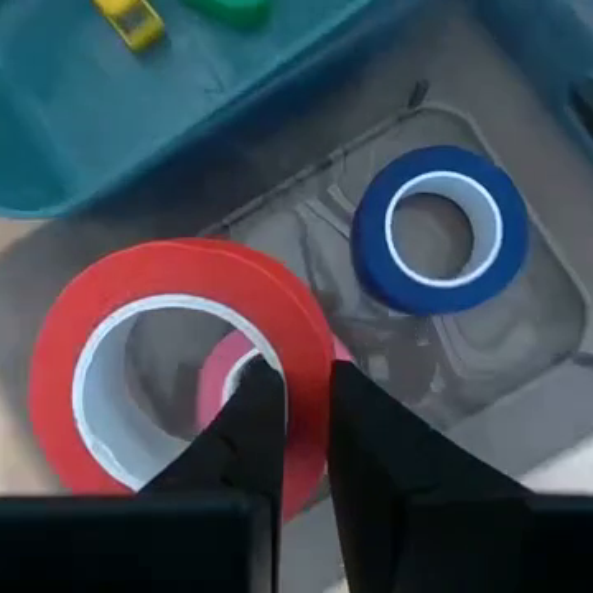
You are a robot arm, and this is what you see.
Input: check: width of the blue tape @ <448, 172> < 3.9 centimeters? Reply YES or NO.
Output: NO
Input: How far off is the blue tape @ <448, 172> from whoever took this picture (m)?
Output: About 0.192 meters.
